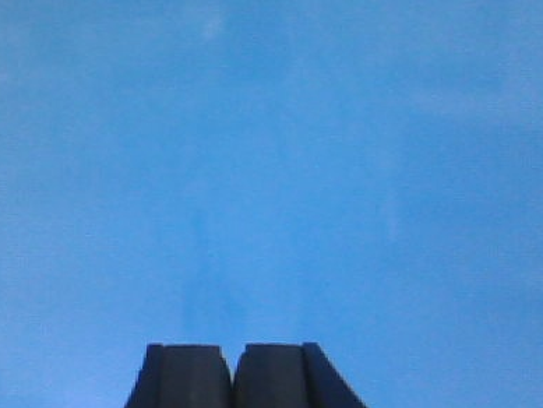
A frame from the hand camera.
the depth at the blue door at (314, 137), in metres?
0.391 metres.

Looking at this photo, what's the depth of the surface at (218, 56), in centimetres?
36.6 centimetres.

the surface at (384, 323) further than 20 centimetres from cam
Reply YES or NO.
YES.

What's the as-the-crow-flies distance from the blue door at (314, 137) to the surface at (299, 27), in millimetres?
63 millimetres.

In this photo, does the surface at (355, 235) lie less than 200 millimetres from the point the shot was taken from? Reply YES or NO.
NO.

